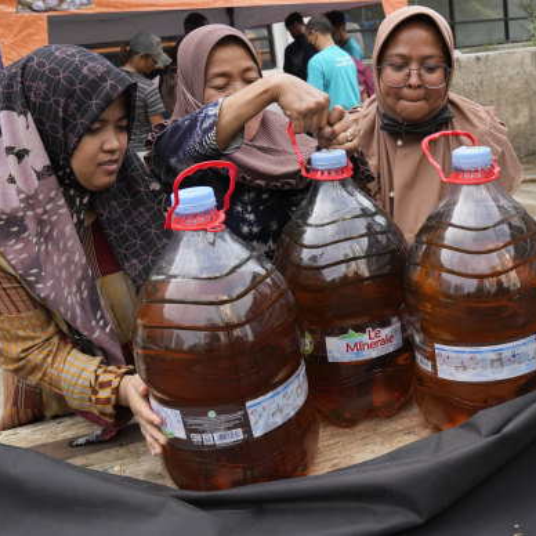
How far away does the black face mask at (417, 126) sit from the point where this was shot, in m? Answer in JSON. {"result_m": 1.689}
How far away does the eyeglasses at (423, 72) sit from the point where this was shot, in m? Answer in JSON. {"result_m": 1.648}
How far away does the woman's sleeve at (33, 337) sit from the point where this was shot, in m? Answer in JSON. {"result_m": 1.223}
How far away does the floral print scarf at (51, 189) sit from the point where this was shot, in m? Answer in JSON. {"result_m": 1.291}
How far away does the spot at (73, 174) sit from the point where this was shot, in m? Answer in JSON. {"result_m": 1.326}
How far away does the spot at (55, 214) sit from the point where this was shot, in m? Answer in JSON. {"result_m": 1.291}
